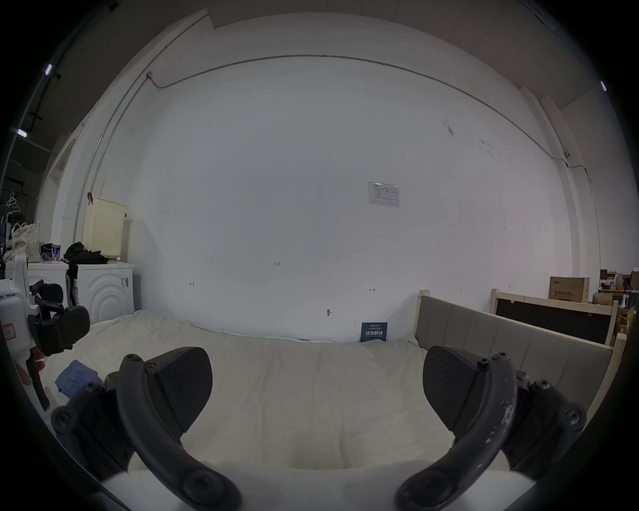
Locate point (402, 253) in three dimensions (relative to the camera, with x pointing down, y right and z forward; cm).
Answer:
(-1.8, 54.9, 117.9)

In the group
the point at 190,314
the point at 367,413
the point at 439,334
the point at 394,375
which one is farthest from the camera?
the point at 190,314

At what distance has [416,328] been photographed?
1.051m

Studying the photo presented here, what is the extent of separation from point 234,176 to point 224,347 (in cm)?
110.7

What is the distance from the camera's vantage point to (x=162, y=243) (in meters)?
1.166

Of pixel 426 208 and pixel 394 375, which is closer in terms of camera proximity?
pixel 394 375

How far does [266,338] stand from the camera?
1055 millimetres

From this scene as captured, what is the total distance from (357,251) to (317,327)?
54.9cm

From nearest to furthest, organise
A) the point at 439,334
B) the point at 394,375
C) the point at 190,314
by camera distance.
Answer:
1. the point at 394,375
2. the point at 439,334
3. the point at 190,314

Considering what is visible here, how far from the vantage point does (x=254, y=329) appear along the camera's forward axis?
1137 mm

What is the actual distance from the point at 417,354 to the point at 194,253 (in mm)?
1554

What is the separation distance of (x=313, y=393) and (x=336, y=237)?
87.5cm

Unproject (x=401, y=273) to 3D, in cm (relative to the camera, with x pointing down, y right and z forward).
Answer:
(11.4, 54.1, 117.3)

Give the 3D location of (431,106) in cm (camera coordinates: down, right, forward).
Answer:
(-144.9, 108.5, 123.7)

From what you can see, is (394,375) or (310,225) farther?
(310,225)

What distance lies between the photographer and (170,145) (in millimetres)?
1197

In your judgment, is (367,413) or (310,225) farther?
(310,225)

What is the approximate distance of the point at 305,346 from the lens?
0.997 meters

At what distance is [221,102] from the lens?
3.980 feet

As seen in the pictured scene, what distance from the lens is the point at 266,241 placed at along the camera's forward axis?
1.172m

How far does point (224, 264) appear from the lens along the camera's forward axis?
1.161 m

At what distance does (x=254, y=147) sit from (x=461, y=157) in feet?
5.720

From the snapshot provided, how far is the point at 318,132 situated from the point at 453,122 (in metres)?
1.384
